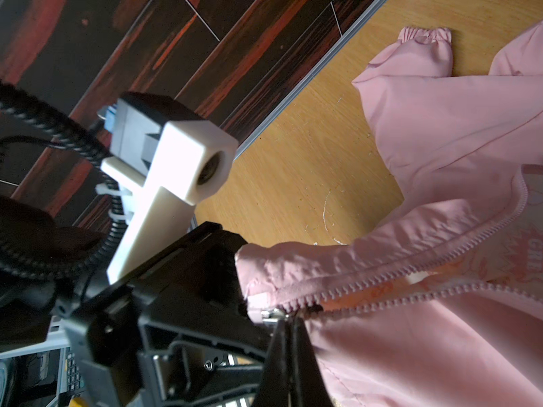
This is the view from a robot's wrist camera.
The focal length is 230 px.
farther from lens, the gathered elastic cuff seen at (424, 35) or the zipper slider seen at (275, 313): The gathered elastic cuff
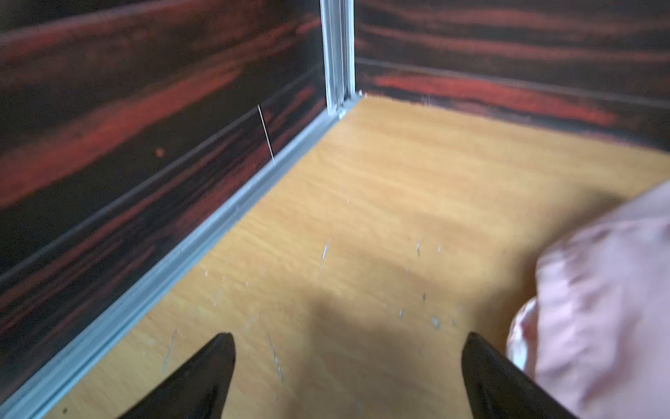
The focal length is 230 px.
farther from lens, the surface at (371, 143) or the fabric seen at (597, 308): The surface at (371, 143)
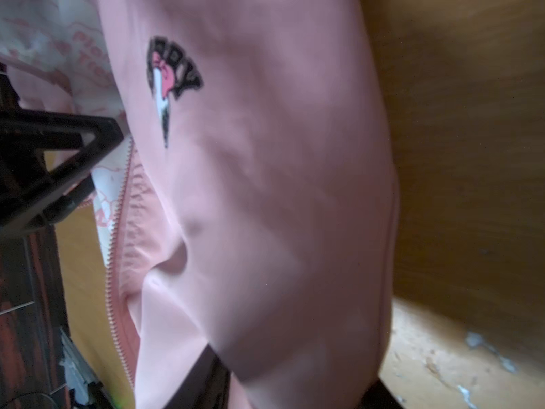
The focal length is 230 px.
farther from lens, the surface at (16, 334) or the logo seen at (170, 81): The surface at (16, 334)
